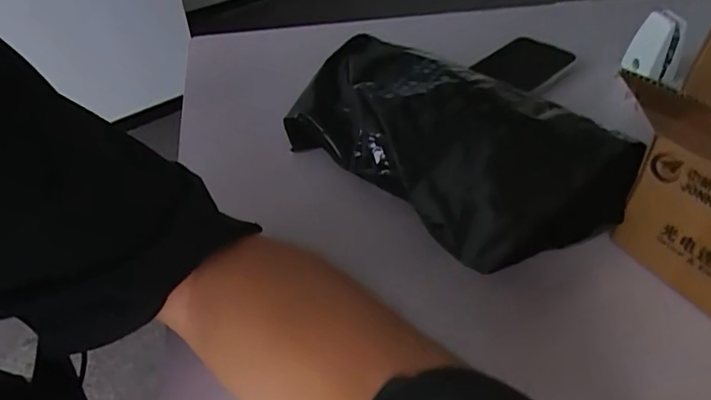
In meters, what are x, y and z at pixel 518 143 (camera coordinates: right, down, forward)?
(0.101, -0.035, 0.316)

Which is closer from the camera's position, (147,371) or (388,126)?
(388,126)

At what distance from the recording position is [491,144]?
321 mm

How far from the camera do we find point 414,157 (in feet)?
1.139

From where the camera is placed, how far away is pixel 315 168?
1.429ft

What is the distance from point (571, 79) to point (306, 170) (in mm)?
284

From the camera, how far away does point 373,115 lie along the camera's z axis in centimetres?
37.9

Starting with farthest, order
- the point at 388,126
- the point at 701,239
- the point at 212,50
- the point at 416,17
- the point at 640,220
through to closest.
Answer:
the point at 212,50
the point at 416,17
the point at 388,126
the point at 640,220
the point at 701,239

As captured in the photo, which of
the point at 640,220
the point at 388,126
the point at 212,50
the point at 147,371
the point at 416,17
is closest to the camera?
the point at 640,220

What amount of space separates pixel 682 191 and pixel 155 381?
3.499 ft

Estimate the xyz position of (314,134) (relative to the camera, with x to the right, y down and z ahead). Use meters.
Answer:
(-0.033, -0.053, 0.409)

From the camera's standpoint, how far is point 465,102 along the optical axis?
0.348 metres

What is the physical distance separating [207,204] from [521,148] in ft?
0.628

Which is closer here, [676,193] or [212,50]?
[676,193]

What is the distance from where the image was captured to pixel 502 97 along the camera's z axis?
0.358m

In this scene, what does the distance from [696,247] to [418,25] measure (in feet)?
1.443

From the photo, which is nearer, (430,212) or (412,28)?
(430,212)

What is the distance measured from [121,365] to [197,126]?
0.715 meters

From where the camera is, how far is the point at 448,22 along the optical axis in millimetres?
653

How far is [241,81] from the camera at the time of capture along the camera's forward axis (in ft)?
2.776

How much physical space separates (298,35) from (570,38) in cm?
40.6

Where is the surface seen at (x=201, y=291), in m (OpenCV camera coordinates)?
(-0.072, 0.043, 0.237)

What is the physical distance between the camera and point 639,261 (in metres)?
0.330
